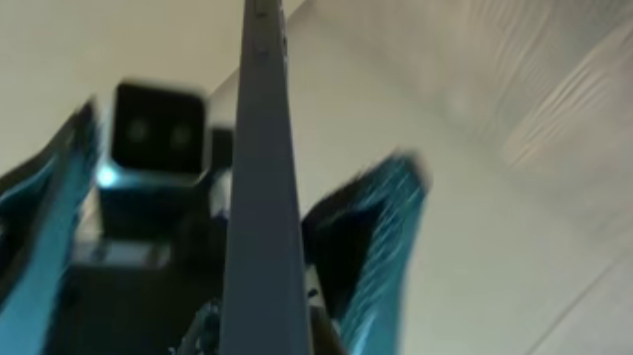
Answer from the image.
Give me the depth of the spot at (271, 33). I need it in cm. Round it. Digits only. 12
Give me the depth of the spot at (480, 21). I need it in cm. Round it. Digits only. 56
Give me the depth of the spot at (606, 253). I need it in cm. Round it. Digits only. 93
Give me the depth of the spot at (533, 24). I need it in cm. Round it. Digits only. 49
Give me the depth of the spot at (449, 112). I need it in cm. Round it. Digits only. 94
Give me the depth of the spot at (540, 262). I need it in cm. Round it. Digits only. 95
